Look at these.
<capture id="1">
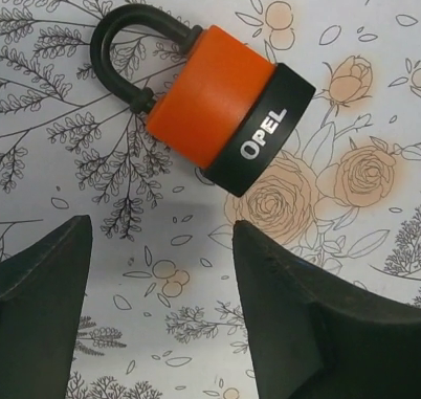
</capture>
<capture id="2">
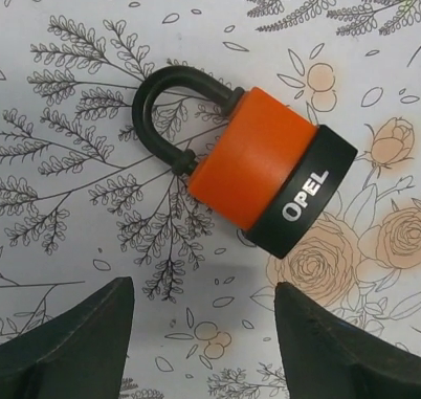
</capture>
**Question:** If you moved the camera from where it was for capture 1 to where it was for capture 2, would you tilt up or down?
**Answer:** up

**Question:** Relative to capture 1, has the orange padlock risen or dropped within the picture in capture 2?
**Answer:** dropped

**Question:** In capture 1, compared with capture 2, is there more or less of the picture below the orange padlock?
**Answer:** more

